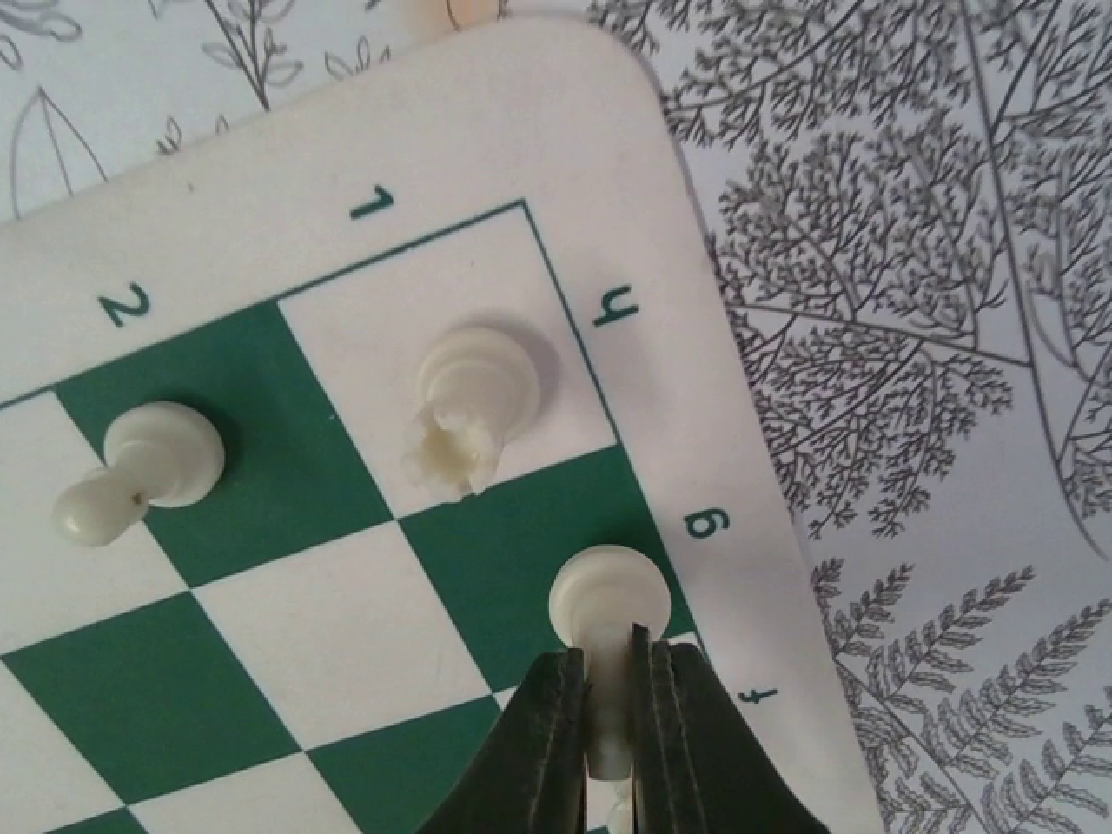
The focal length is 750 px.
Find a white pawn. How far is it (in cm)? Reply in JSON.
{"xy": [160, 450], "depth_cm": 10.3}
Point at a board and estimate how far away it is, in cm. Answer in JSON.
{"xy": [242, 673], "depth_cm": 12.7}
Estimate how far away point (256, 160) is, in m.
0.10
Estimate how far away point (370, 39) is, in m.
0.09
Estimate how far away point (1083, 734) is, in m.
0.14
